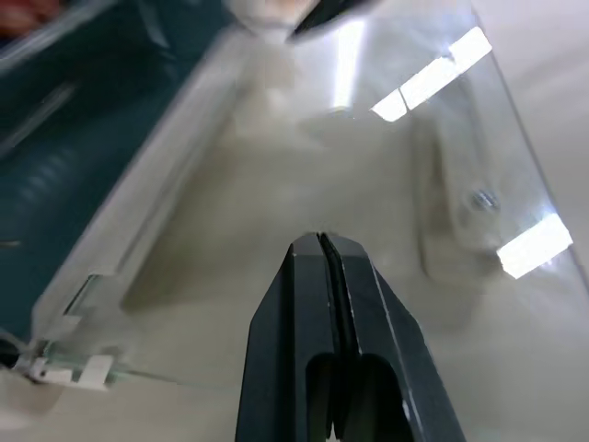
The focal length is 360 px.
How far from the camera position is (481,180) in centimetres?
20.9

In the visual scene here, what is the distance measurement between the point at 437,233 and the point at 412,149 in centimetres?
7.2

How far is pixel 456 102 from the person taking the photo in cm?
26.5

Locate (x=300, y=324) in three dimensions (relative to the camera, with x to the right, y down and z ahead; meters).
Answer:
(0.001, 0.017, 0.061)

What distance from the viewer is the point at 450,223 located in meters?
0.191

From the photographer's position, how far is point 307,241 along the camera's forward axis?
3.25 inches

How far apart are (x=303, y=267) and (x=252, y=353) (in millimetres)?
20

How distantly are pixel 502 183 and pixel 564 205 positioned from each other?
3.2 centimetres

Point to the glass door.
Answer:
(369, 184)

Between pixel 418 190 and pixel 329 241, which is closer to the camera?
pixel 329 241

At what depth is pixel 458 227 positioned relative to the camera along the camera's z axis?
18.8 cm

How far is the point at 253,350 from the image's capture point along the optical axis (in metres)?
0.061

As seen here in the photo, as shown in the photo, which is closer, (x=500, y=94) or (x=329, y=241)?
(x=329, y=241)

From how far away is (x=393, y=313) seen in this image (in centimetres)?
6.5

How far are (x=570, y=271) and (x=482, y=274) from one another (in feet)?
0.127

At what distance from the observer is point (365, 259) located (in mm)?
75

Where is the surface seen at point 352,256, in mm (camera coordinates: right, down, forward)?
(12, 7, 75)

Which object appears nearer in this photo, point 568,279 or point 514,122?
point 568,279
